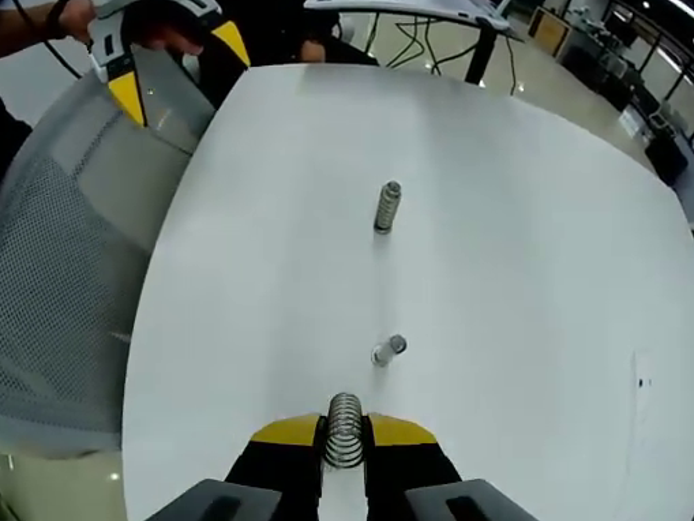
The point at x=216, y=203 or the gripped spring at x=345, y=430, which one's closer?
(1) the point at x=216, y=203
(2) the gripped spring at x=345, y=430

(2)

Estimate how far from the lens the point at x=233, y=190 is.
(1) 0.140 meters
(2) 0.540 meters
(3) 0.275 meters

(3)

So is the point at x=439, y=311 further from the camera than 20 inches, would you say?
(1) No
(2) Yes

(1)

